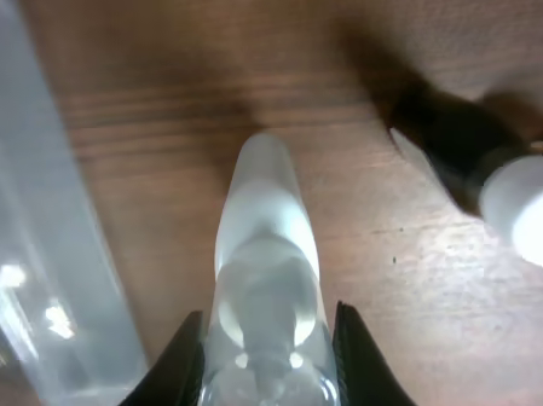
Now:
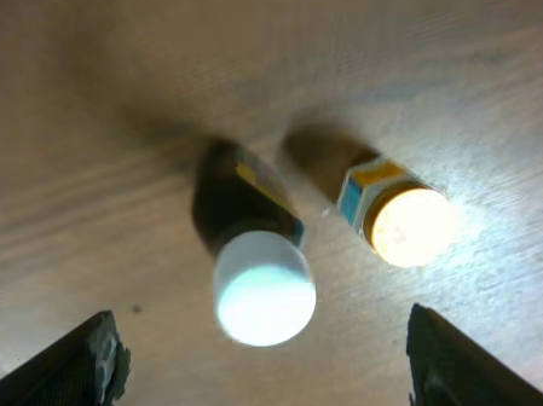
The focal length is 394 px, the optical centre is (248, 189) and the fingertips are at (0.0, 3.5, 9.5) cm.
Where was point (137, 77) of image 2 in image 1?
out of view
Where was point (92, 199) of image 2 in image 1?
[277, 107]
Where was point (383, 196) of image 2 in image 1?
out of view
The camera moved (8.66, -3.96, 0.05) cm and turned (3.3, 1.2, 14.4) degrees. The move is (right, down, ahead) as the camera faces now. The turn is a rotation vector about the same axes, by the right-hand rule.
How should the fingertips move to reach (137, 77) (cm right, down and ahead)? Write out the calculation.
Same point in image 1: out of view, so can't triangulate
Estimated depth ≈ 19.6 cm
Right of the camera = (x − centre x) × depth ÷ focal length = (137 − 248) × 19.6 ÷ 394 = -5.5 cm
Down from the camera = (y − centre y) × depth ÷ focal length = (77 − 189) × 19.6 ÷ 394 = -5.6 cm
From the fingertips = (right, down, depth) − fingertips = (-5.5, -5.6, 19.6) − (0.0, 3.5, 9.5) = (-5.5, -9.1, 10.1) cm
Between the fingers? no
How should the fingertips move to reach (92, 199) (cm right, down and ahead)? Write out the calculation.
Same point in image 1: (277, 107)
Lens distortion: small
With the camera's turn undone = (277, 107) rotated by (-3.3, -1.2, -14.4) degrees = (250, 127)
Parallax in x = 250 − 92 = 158 px
Pixels from centre = 250 − 248 = 2 px
Depth = (focal length × move right − pixels from centre × move ahead) ÷ parallax = (394 × 8.66 − 2 × 0.05) ÷ 158 = (3412.04 − 0.1) ÷ 158 = 3411.94 ÷ 158 = 21.6 cm
Right of the camera = (x − centre x) × depth ÷ focal length = (92 − 248) × 21.6 ÷ 394 = -8.6 cm
Down from the camera = (y − centre y) × depth ÷ focal length = (199 − 189) × 21.6 ÷ 394 = 0.5 cm
From the fingertips = (right, down, depth) − fingertips = (-8.6, 0.5, 21.6) − (0.0, 3.5, 9.5) = (-8.6, -3.0, 12.1) cm
Between the fingers? no
